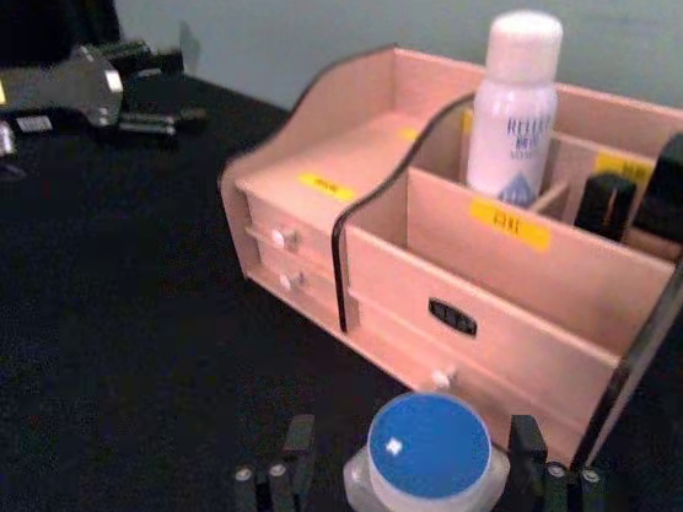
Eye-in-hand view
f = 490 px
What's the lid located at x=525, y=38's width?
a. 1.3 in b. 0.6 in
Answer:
a.
